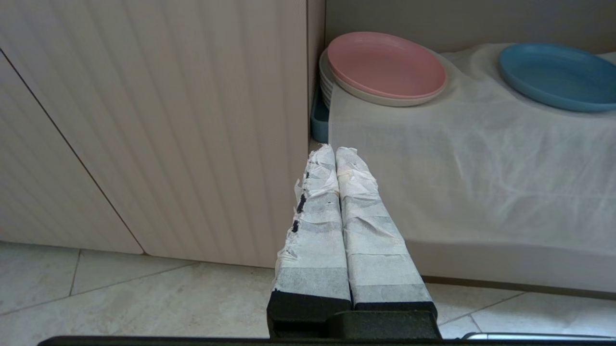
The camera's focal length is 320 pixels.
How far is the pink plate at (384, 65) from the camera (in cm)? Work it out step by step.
True size ~ 20.1 cm
Opposite edges: (327, 52), (446, 79)
Size in pixels = sqrt((446 - 327)**2 + (79 - 52)**2) = 122 px
Depth = focal length * true size / size in pixels = 320 * 20.1 / 122 = 52.7 cm
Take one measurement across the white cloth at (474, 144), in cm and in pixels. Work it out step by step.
True size ~ 38.9 cm
Opposite edges: (468, 243), (482, 45)
Size in pixels = sqrt((482 - 468)**2 + (243 - 45)**2) = 198 px
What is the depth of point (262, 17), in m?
0.352
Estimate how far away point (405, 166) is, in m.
0.507
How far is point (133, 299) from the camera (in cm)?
76.6
